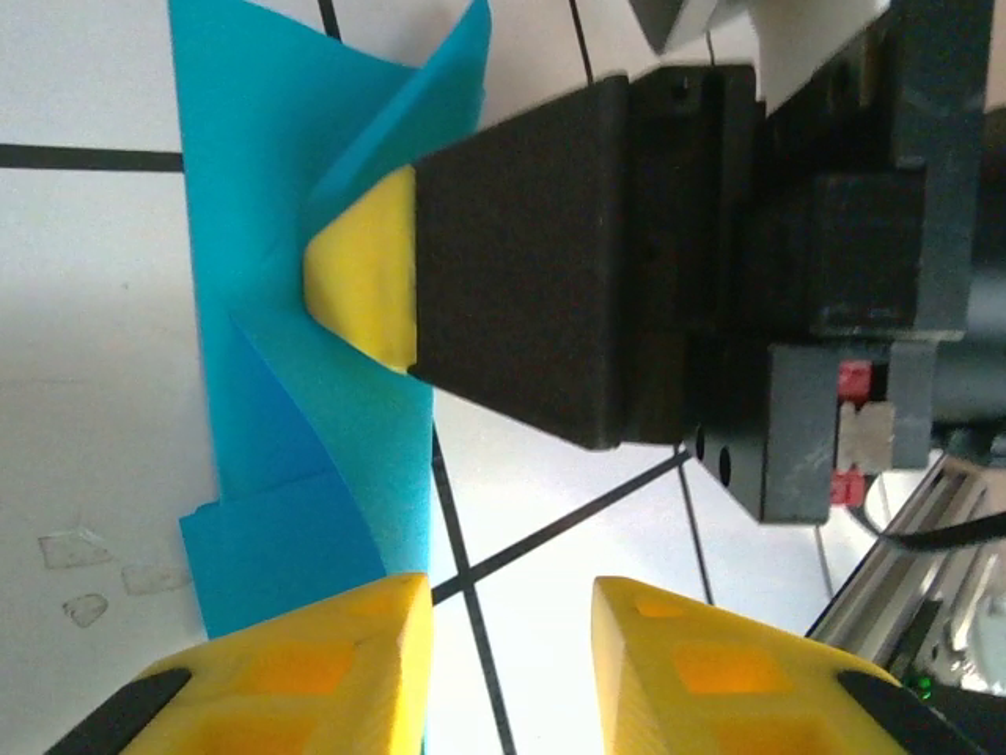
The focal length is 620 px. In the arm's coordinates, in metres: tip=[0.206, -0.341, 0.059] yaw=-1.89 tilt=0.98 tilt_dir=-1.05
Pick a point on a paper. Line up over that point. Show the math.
Paper: at (294, 121)
Going straight down, the gripper lands at: (343, 582)
Error right in the picture ≈ -0.018 m
Error up in the picture ≈ 0.097 m
Picture right, in the arm's axes = (cos(yaw), sin(yaw)) = (cos(-1.89), sin(-1.89)) = (-0.314, -0.949)
Picture up, in the arm's axes = (-sin(yaw), cos(yaw)) = (0.949, -0.314)
Move = error right · picture right + error up · picture up = -0.018 · (-0.314, -0.949) + 0.097 · (0.949, -0.314) = (0.098, -0.013) m
Target = tip + move = (0.206, -0.341) + (0.098, -0.013) = (0.304, -0.354) m
Length of the move = √(0.098² + (-0.013)²) = 0.099 m
Lined up before moving (within 0.02 m)? 0.099 ≥ 0.02, so no
